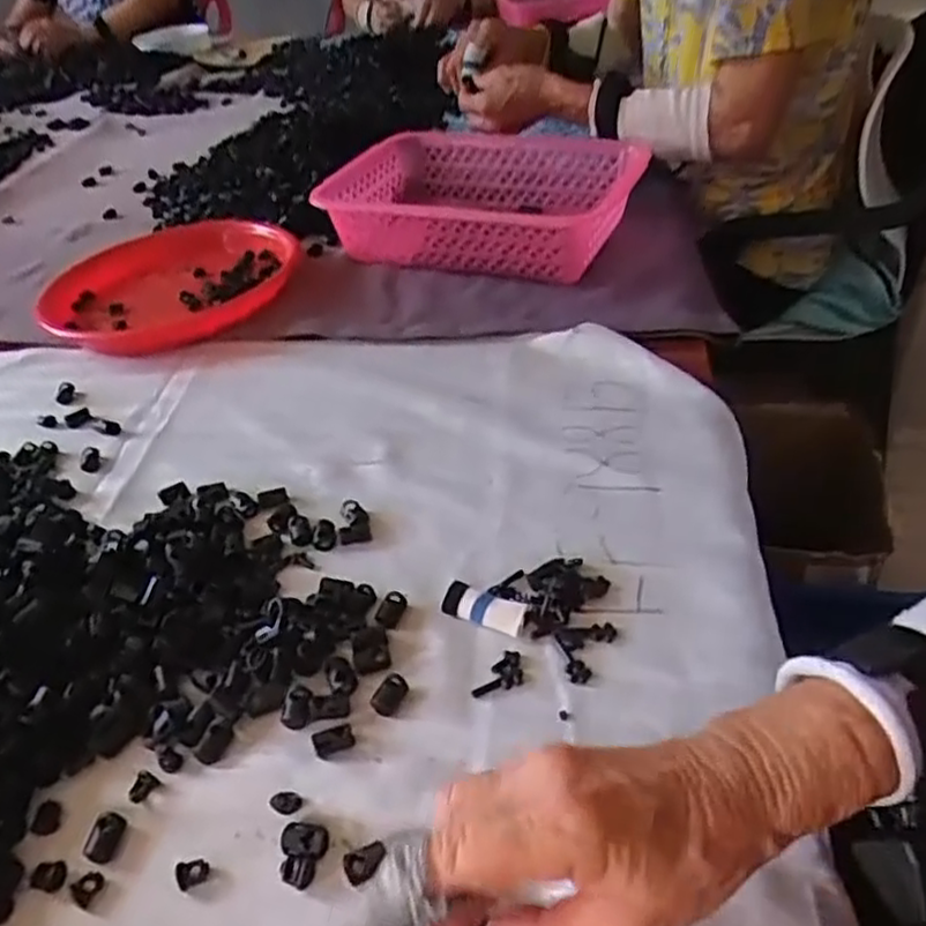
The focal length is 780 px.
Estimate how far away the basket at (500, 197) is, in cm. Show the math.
Edge pixels: (321, 182), (623, 217)
True size ≈ 27.4 cm
Apparent size = √((623 − 321)² + (217 − 182)²) = 304 px
Depth = focal length × true size / apparent size = 780 × 27.4 / 304 = 70.3 cm
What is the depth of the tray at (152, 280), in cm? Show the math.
Edge pixels: (39, 325), (300, 248)
True size ≈ 26.0 cm
Apparent size = √((300 − 39)² + (325 − 248)²) = 272 px
Depth = focal length × true size / apparent size = 780 × 26.0 / 272 = 74.6 cm
